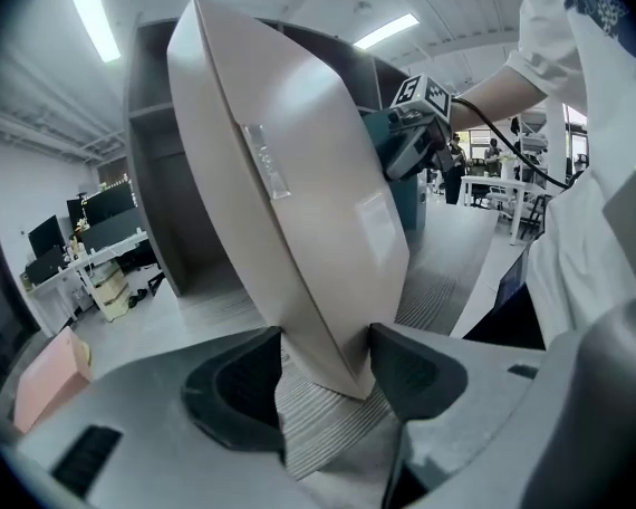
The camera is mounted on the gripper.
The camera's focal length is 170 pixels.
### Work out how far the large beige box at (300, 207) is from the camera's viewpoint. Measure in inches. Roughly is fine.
Approximately 3 inches.

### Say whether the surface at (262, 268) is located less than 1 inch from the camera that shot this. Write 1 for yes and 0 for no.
0

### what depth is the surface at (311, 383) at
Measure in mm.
Approximately 127 millimetres.

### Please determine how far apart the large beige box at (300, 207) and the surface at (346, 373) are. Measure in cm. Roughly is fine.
Approximately 9 centimetres.

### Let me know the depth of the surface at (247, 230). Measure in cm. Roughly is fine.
Approximately 7 centimetres.

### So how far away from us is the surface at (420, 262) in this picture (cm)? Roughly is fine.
Approximately 27 centimetres.

